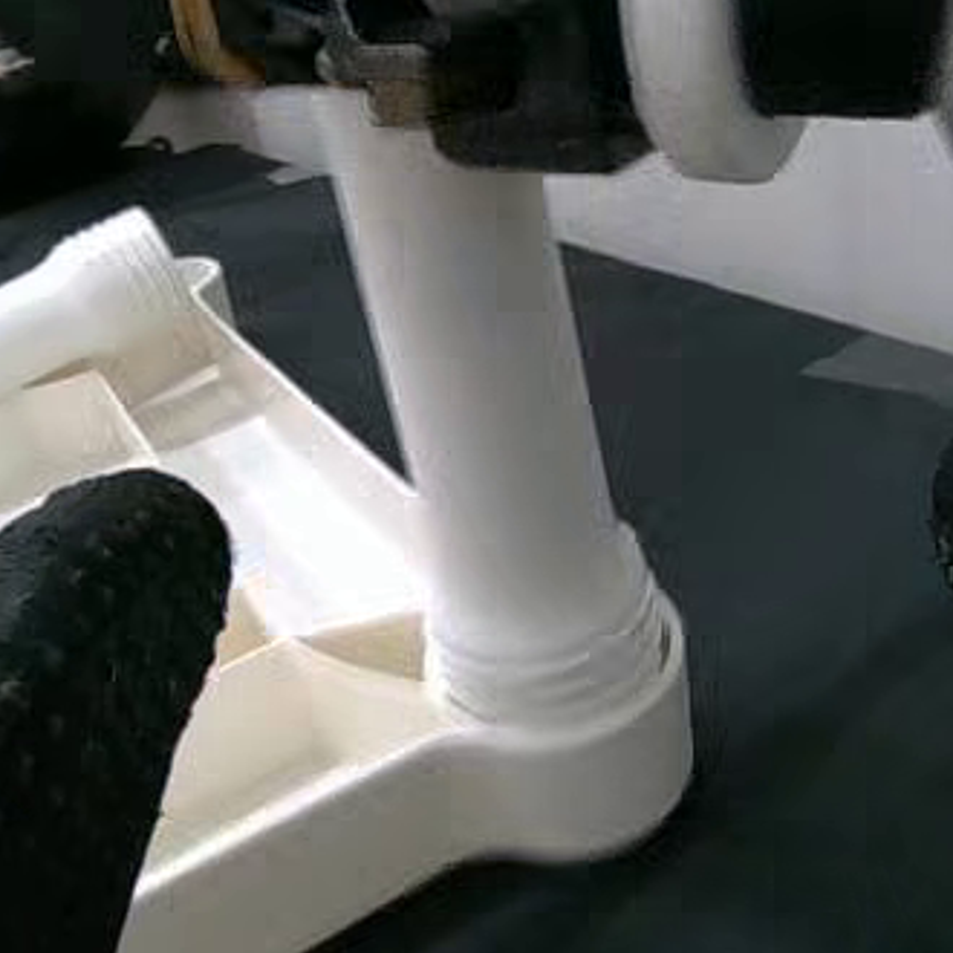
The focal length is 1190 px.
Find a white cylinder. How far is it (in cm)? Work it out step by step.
Location: (544, 633)
Opposite edges: (398, 417), (585, 379)
Apparent size = sqrt((585 - 398)^2 + (417 - 379)^2) = 191 px
Actual size: about 3.3 cm
Distance = focal length * actual size / apparent size = 1190 * 3.3 / 191 = 20.6 cm
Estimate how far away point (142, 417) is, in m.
0.438
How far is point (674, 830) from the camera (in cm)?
22.6
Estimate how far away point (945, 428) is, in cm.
33.8
